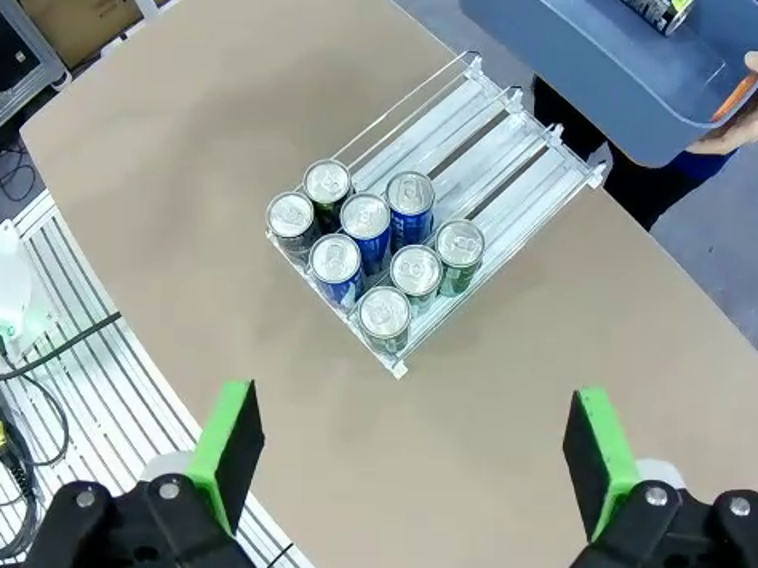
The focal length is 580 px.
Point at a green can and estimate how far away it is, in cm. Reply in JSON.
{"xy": [459, 239], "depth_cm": 57.9}
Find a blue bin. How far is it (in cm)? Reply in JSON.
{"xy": [626, 79], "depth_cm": 42.7}
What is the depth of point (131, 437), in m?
0.769
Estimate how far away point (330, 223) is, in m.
0.660
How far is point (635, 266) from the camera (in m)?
0.714
